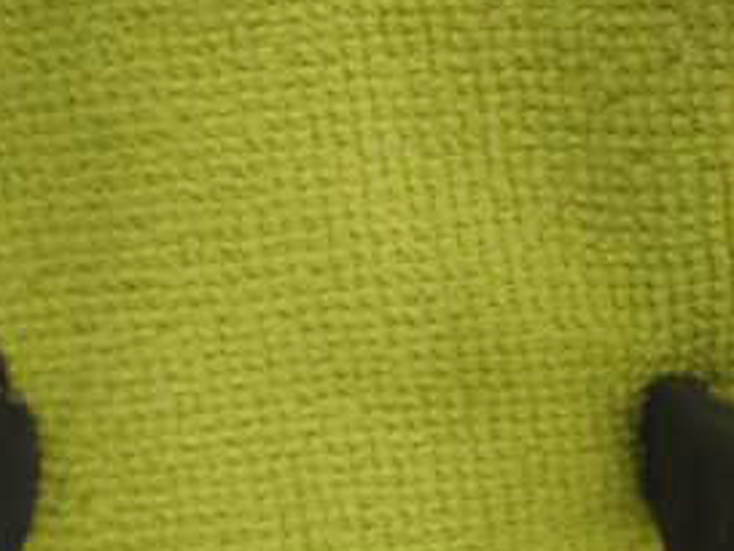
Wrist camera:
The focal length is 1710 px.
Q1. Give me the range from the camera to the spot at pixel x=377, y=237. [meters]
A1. 0.155 meters

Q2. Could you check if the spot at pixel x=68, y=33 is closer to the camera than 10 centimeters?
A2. no

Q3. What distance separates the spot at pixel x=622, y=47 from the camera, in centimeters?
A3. 13.1 centimeters

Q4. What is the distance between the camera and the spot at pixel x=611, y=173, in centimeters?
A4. 13.3 centimeters

